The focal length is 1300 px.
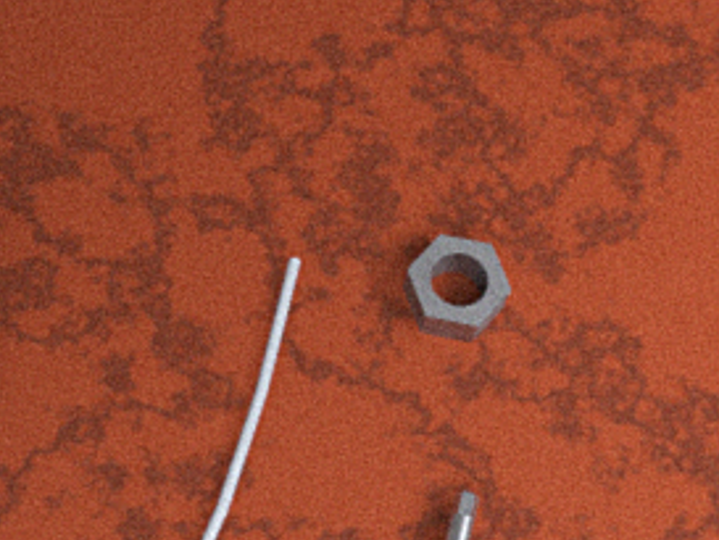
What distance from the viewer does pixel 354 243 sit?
0.581m

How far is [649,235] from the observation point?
1.945 ft

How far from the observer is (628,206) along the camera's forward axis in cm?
59.8

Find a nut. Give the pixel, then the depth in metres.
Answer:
(467,264), 0.568 metres

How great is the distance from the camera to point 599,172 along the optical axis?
1.982 ft

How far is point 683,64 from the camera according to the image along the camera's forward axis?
63.1 centimetres
